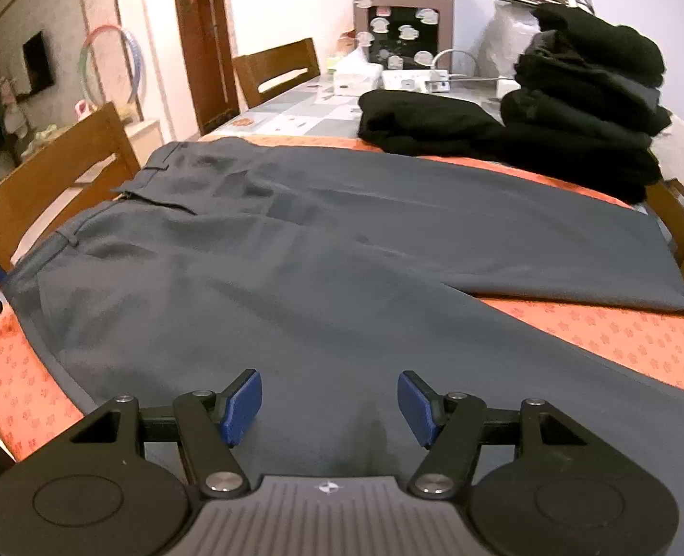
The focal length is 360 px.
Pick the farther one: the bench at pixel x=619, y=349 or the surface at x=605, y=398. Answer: the bench at pixel x=619, y=349
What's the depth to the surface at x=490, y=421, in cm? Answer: 8.5 cm
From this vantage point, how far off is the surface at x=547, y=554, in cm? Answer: 3.3 cm
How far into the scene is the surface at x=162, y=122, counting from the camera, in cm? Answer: 258.2 cm
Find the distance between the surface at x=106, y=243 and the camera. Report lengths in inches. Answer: 12.6 in
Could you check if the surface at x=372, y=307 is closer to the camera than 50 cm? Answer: yes
